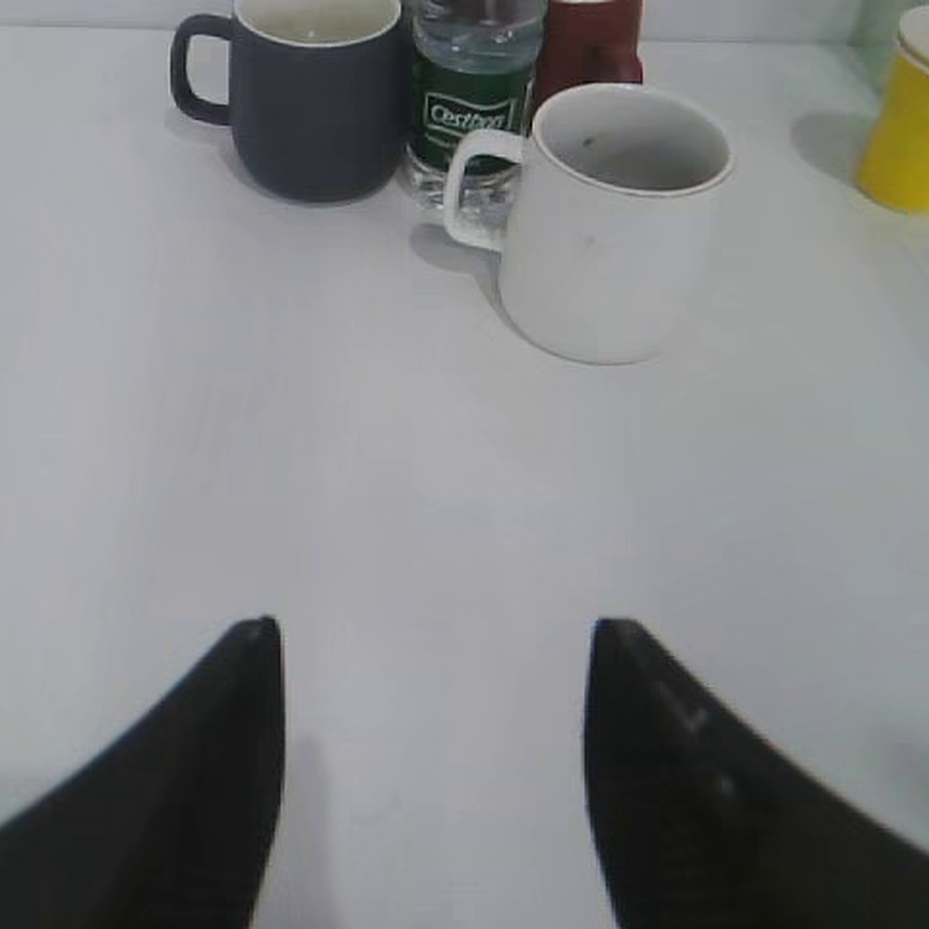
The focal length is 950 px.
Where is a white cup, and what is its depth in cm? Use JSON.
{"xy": [602, 242], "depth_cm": 37.1}
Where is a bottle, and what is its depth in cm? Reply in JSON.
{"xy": [475, 57], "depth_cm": 42.2}
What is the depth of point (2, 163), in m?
0.490
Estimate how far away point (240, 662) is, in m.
0.102
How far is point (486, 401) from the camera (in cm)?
39.6
